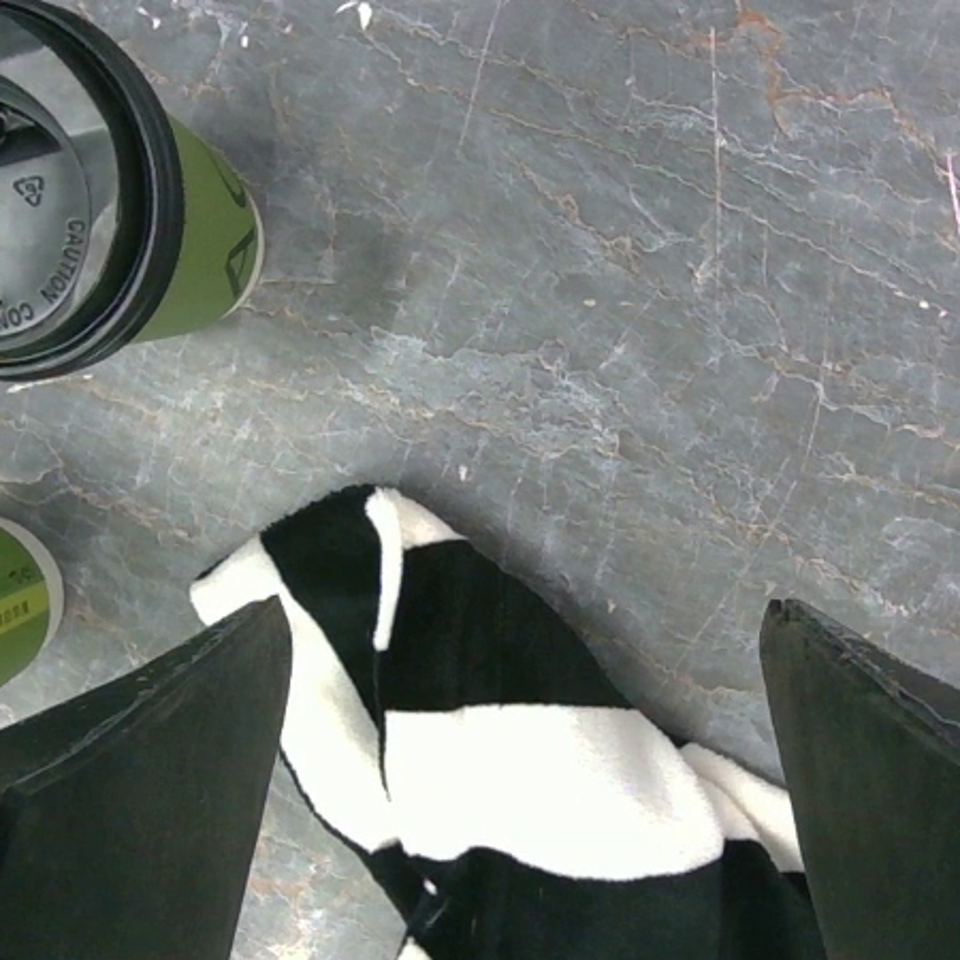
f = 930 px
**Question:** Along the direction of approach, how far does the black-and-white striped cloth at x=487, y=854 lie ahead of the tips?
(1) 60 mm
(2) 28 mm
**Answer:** (2) 28 mm

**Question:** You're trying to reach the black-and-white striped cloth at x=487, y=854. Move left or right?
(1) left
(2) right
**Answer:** (1) left

